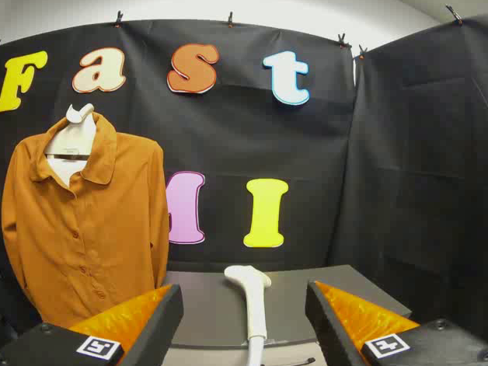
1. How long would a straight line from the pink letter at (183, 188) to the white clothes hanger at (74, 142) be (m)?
0.498 metres
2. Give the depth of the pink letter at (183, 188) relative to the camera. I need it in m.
0.927 metres
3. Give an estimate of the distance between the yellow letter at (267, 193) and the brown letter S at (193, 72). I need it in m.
0.619 metres
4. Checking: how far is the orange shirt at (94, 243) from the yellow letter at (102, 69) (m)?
0.785 metres
